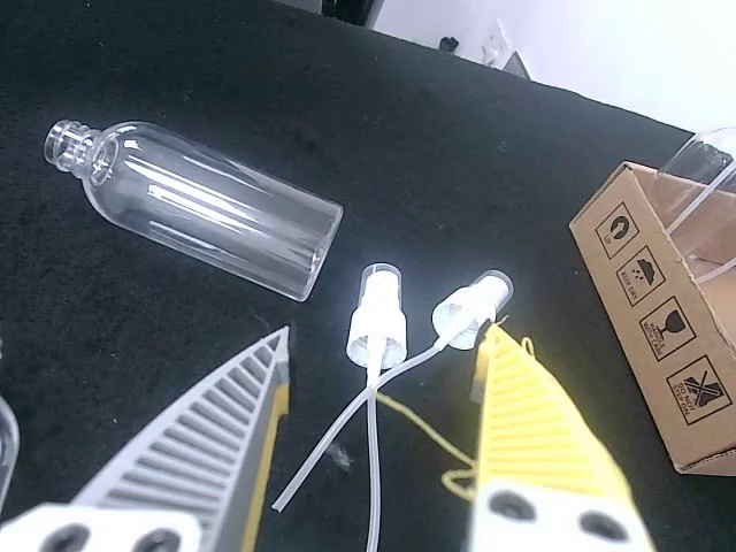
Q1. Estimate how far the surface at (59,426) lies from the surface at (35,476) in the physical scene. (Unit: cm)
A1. 1.7

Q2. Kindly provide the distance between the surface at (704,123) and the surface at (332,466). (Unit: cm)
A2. 90.7

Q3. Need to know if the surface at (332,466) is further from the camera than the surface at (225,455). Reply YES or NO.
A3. YES

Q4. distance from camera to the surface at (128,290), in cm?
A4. 20.9

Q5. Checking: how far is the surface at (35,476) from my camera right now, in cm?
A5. 16.0

